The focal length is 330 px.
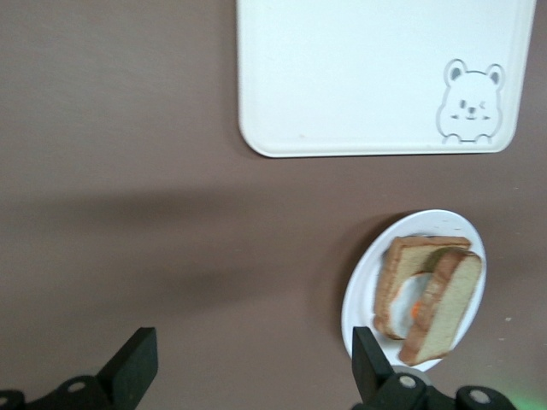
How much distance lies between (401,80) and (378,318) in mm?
279

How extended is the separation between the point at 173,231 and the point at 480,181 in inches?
16.19

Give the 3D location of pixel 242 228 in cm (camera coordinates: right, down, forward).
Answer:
(-3.4, 2.0, 33.3)

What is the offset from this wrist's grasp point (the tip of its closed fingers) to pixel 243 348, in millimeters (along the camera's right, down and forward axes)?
(-26, 90, 196)

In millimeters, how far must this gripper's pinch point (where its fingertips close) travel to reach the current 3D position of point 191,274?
174

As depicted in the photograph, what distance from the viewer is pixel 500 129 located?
44.0 cm

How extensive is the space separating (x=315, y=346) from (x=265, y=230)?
166 millimetres

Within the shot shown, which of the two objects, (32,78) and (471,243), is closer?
(32,78)

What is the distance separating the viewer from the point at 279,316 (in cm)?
37.1

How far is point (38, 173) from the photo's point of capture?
258mm

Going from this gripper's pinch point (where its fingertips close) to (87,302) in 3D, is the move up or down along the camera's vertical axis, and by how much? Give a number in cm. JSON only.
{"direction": "down", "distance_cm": 2.1}

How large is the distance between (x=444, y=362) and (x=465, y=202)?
0.819ft

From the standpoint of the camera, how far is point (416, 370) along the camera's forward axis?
0.45 m

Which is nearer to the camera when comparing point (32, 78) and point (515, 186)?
point (32, 78)

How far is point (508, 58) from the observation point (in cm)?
42.5

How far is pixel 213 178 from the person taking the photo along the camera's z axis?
0.31m

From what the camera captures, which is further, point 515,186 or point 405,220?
point 515,186

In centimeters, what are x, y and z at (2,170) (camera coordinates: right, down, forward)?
(-20.8, -2.9, 24.9)

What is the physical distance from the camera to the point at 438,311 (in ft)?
1.17

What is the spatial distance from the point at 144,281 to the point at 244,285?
0.327 ft

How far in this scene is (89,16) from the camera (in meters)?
0.25

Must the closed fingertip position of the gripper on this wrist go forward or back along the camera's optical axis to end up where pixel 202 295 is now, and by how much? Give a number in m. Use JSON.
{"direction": "forward", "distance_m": 0.167}

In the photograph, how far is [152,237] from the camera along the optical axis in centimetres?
30.2

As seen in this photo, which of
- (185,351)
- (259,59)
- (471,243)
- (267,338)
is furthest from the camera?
(471,243)

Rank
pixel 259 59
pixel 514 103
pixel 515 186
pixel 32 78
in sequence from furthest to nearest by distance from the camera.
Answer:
pixel 515 186 → pixel 514 103 → pixel 259 59 → pixel 32 78

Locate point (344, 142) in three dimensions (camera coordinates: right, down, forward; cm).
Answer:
(7.3, -7.2, 35.8)

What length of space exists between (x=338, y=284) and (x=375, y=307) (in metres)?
0.06
